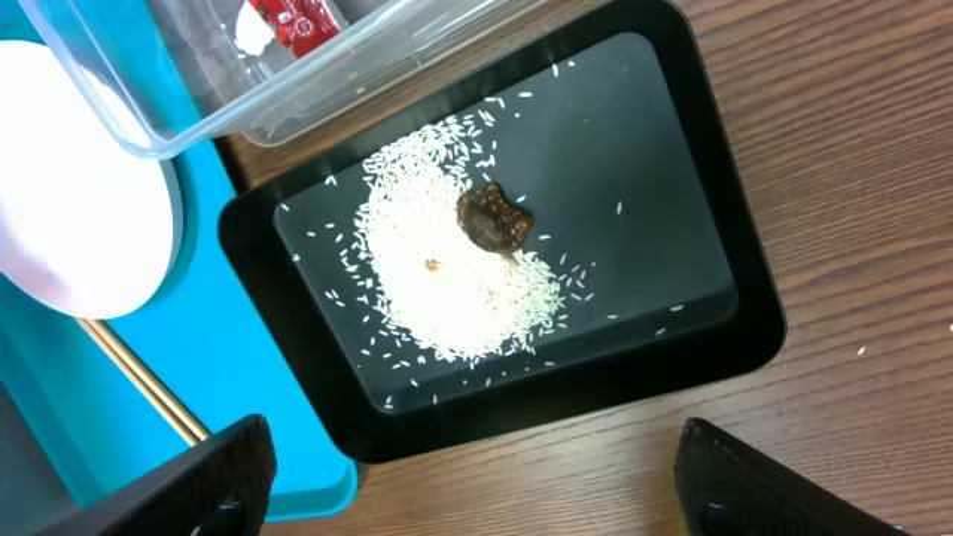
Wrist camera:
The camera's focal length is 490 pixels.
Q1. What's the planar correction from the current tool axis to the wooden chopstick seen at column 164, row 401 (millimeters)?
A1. You'd move 248 millimeters to the left and 186 millimeters down.

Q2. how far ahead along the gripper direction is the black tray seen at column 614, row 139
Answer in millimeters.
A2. Estimated 188 millimeters.

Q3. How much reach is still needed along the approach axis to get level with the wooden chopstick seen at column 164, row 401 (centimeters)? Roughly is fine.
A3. 23 centimeters in the pointing direction.

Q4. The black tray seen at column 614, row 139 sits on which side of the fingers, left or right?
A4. That's right.

